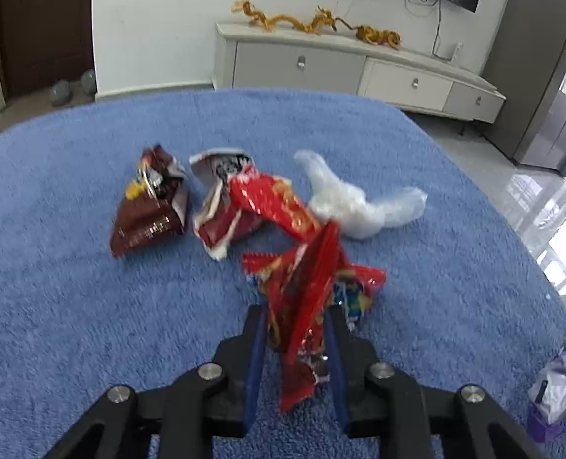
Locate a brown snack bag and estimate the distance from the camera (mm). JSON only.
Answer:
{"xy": [149, 208], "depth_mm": 167}

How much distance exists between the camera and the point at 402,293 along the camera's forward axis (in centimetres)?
18.3

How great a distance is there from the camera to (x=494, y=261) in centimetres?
21.7

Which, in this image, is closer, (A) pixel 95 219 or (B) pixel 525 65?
(A) pixel 95 219

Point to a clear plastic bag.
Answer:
[363, 203]

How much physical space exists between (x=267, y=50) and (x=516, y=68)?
66.73 inches

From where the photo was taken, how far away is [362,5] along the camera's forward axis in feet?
3.921

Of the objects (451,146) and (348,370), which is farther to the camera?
(451,146)

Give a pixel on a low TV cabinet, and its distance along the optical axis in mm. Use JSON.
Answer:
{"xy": [349, 69], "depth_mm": 1189}

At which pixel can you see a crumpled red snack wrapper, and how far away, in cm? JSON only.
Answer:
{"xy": [304, 291], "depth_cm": 12.2}

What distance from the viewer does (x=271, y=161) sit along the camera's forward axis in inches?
10.33

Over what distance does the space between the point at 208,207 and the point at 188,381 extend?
12.1cm

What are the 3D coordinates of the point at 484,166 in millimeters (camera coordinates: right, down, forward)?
(1155, -371, 1438)

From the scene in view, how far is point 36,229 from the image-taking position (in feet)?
0.574

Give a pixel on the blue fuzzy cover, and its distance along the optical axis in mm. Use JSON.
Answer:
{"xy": [52, 297], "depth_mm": 143}

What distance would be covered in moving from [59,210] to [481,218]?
380 millimetres

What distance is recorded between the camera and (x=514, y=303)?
0.614ft

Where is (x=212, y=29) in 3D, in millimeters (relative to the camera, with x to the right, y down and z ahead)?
(-331, -917, 1146)

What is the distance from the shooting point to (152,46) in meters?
1.119

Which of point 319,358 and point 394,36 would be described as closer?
point 319,358

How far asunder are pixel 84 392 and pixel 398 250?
0.220 metres

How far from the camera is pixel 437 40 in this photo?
142.1 cm
